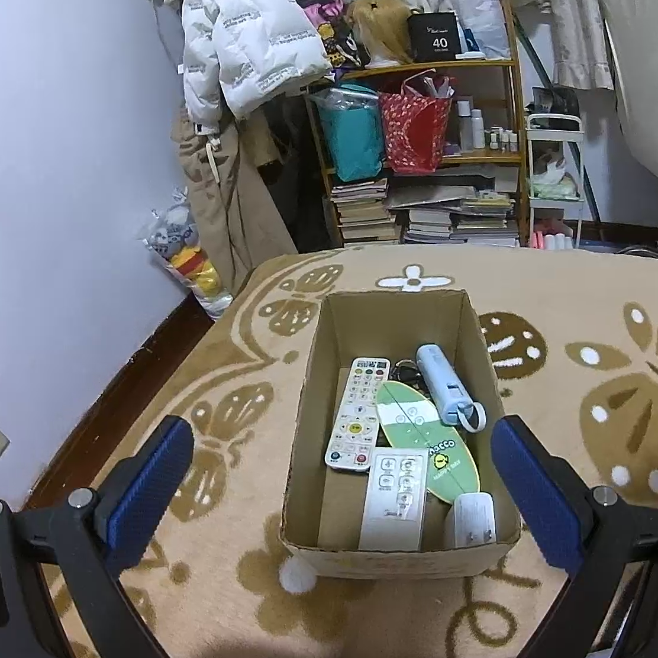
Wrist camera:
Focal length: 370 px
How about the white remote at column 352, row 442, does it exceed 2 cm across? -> yes
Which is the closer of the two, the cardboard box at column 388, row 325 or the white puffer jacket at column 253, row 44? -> cardboard box
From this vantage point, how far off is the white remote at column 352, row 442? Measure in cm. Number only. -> 31.3
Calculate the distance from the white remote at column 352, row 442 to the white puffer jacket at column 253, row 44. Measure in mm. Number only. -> 883
